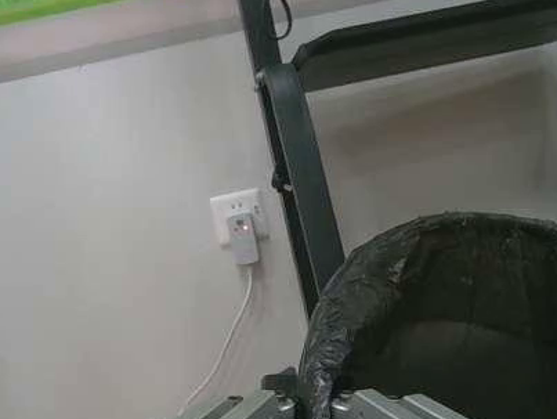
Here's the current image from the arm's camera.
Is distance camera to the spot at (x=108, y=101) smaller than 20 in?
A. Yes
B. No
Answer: B.
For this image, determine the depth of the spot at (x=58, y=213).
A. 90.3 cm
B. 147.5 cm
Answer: A.
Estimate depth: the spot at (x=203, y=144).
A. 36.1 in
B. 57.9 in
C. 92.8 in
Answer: A.
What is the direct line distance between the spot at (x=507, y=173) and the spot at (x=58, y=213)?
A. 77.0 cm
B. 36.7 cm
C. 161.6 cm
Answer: A.
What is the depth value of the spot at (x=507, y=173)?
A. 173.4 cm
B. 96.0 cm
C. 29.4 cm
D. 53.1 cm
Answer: B.
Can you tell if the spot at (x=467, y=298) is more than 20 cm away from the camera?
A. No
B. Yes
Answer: B.
